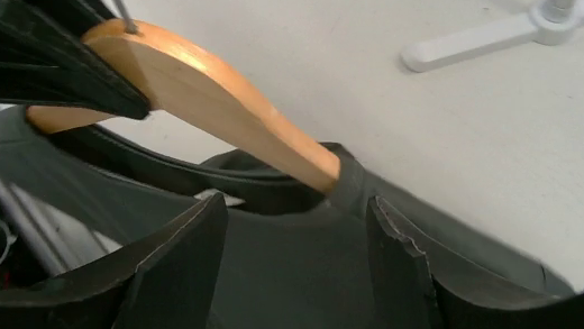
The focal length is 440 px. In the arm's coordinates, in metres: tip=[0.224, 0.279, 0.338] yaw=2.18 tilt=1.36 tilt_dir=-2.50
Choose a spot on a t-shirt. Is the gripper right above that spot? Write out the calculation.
T-shirt: pixel (82, 179)
Going straight down, the gripper lands at: (353, 319)
Error right in the picture ≈ -0.149 m
Error up in the picture ≈ 0.055 m
Picture right, in the arm's axes = (cos(yaw), sin(yaw)) = (cos(2.18), sin(2.18)) = (-0.572, 0.820)
Picture up, in the arm's axes = (-sin(yaw), cos(yaw)) = (-0.820, -0.572)
Move = error right × picture right + error up × picture up = -0.149 × (-0.572, 0.820) + 0.055 × (-0.820, -0.572) = (0.040, -0.154) m
New position = tip + move = (0.224, 0.279) + (0.040, -0.154) = (0.264, 0.125) m
Distance to move = √(0.040² + (-0.154)²) = 0.159 m
Lined up (within 0.02 m)? 0.159 ≥ 0.02, so no
